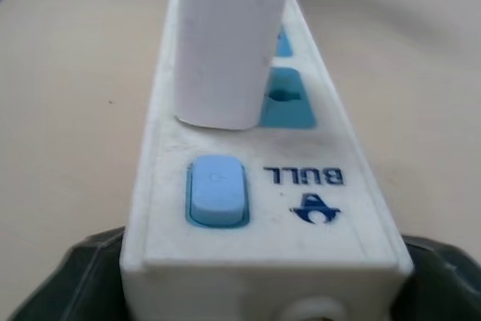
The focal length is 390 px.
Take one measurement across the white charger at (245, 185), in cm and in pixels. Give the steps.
Physical size ≈ 5.4 cm
Edges: (139, 165), (388, 212)
Apparent size = sqrt((388 - 139)^2 + (212 - 165)^2) = 253 px
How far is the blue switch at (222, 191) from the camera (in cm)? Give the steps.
Physical size ≈ 1.1 cm
Edges: (188, 191), (245, 191)
Apparent size = 245 - 188 = 57 px
Depth = focal length * physical size / apparent size = 390 * 1.1 / 57 = 7.5 cm
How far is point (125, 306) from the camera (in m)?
0.08
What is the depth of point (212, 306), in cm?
7.5
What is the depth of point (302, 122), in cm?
9.7
